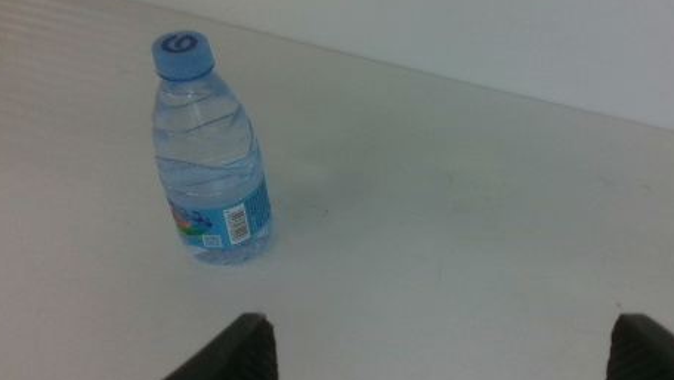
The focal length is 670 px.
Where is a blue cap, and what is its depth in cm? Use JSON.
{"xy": [182, 46], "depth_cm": 37.8}
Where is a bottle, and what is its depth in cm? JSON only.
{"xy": [209, 158], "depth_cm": 41.4}
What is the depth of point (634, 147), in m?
0.588
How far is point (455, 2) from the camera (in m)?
0.608
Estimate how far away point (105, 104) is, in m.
0.610
